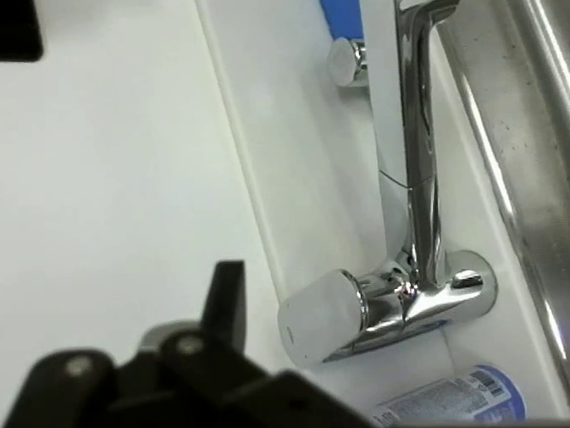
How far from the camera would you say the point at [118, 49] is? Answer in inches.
Close to 20.1 inches.
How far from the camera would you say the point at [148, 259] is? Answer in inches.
Close to 18.2 inches.
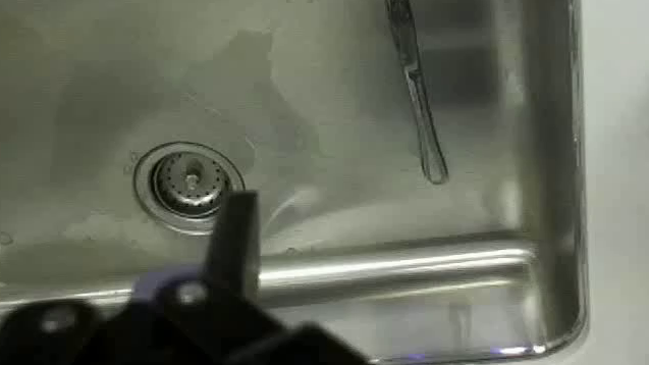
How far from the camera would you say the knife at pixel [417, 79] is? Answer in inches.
Close to 26.5 inches.
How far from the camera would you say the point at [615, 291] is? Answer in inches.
Close to 25.1 inches.
